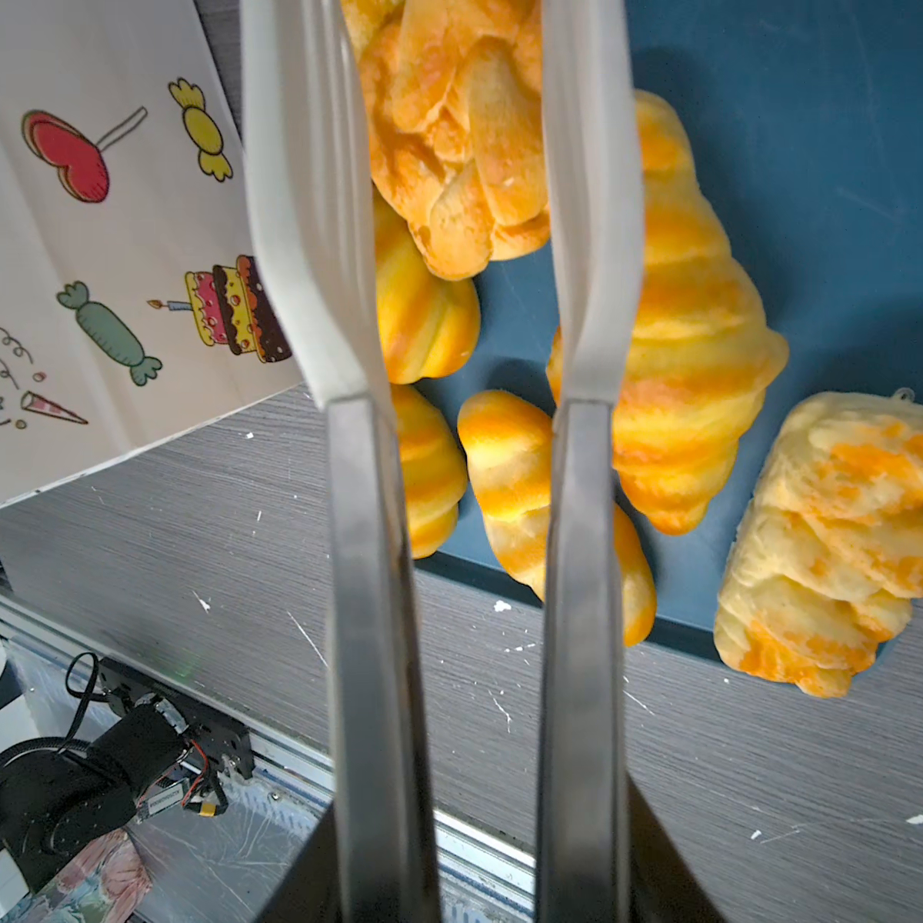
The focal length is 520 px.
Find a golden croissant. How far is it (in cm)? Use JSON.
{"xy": [843, 549], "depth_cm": 17.2}
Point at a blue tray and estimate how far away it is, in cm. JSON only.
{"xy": [904, 136], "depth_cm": 16.3}
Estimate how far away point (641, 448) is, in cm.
18.8
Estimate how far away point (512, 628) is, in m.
0.31
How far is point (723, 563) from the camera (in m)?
0.24
